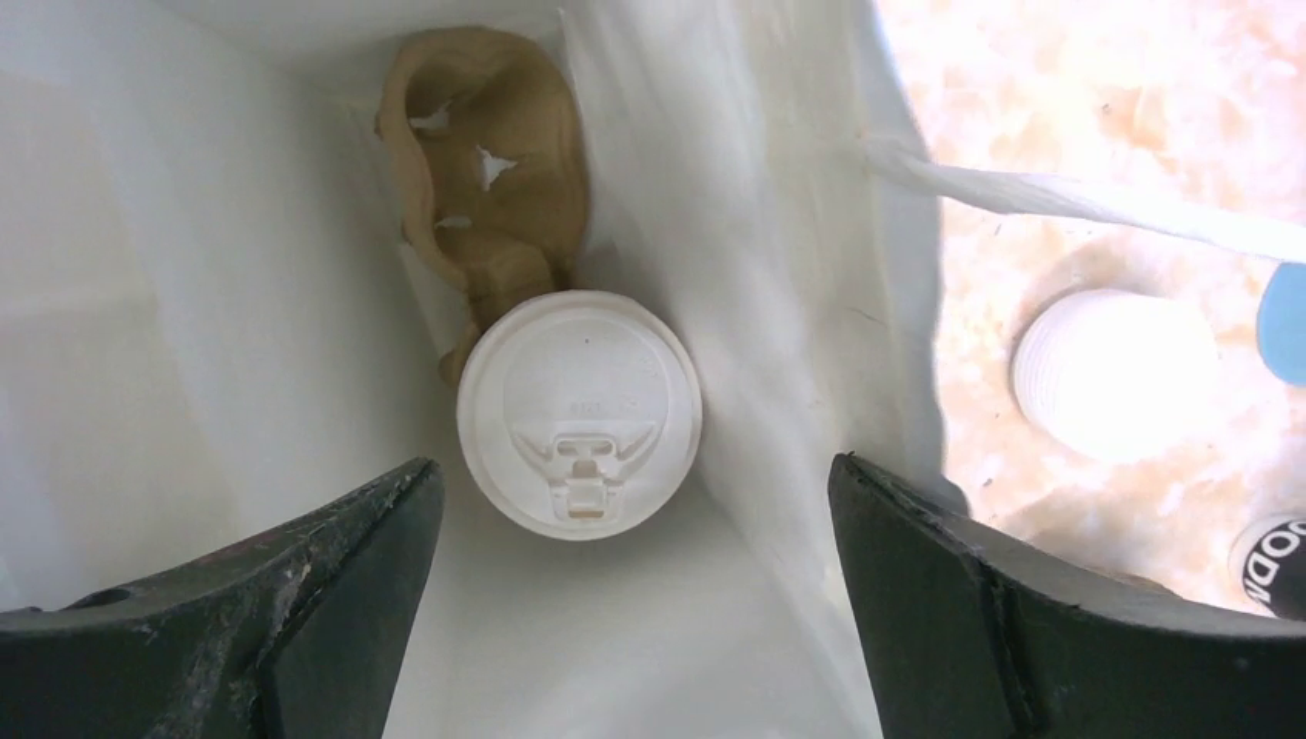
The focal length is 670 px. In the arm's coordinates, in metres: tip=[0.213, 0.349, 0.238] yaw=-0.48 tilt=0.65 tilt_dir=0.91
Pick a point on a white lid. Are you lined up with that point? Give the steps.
White lid: at (578, 388)
Where the gripper would land if it went straight down: (606, 373)
Error right in the image ~ -0.010 m
Error up in the image ~ -0.004 m
Image right, in the arm's axes = (cos(yaw), sin(yaw)) = (cos(-0.48), sin(-0.48)) = (0.887, -0.462)
Image up, in the arm's axes = (-sin(yaw), cos(yaw)) = (0.462, 0.887)
Move = error right * image right + error up * image up = -0.010 * (0.887, -0.462) + (-0.004) * (0.462, 0.887) = (-0.011, 0.001) m
Goal = tip + move = (0.213, 0.349) + (-0.011, 0.001) = (0.202, 0.350) m
Length of the move = sqrt((-0.011)**2 + 0.001**2) = 0.011 m
Lined up (within 0.02 m)? 0.011 < 0.02, so yes
